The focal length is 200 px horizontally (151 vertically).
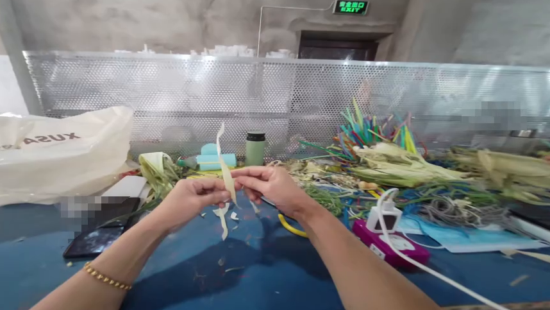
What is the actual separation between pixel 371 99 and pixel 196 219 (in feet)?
2.751

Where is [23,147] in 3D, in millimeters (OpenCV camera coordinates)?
(-658, -27, 401)

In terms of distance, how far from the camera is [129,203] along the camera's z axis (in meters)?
0.378

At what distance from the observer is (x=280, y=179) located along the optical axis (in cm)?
31.2

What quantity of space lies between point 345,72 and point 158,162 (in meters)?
0.953

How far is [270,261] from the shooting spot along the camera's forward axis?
0.305 meters

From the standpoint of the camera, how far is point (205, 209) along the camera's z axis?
436mm

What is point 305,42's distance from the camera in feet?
7.526

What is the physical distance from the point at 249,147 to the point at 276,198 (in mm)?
448

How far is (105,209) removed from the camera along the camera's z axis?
34.1 centimetres

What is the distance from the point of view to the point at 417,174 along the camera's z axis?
636 mm

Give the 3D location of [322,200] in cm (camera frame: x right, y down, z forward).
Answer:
(10.6, 14.1, 50.1)

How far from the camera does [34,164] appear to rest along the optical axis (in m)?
0.327

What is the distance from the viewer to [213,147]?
2.436 ft

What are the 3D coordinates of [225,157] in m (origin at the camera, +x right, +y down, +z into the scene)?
(-0.181, 0.014, 0.704)
